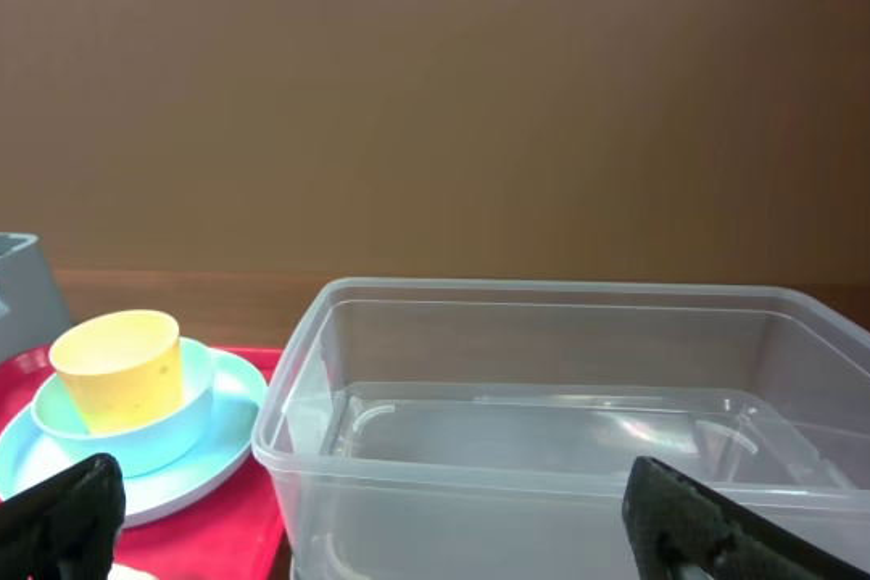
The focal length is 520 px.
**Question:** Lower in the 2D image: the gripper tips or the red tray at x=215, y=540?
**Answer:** The red tray at x=215, y=540 is lower in the 2D image.

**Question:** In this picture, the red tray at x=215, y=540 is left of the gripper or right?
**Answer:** Left, I think.

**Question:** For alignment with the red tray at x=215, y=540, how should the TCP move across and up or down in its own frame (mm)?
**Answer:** Aligning the claw with the red tray at x=215, y=540 in the gripper's frame takes 93 millimeters to the left and 187 millimeters down.

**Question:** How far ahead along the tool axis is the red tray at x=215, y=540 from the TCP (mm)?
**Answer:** Around 141 millimeters to go.

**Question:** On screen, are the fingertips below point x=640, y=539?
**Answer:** No.

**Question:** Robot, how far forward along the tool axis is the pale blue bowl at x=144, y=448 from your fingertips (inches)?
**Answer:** 6.9 inches in the pointing direction.

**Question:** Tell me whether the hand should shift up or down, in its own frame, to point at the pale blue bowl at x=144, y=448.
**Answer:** In the gripper frame, pointing straight at the pale blue bowl at x=144, y=448 requires the gripper to move down.

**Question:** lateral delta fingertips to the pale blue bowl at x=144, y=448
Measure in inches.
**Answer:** Roughly 5.6 inches to the left for the pale blue bowl at x=144, y=448.

